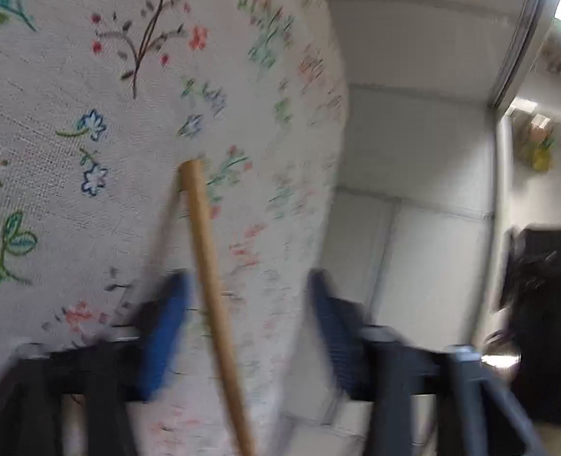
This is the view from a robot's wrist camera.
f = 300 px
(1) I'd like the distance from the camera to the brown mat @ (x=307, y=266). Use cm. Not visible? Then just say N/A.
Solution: N/A
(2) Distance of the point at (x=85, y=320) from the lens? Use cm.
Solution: ~9.1 cm
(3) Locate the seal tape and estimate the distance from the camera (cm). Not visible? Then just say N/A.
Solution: N/A
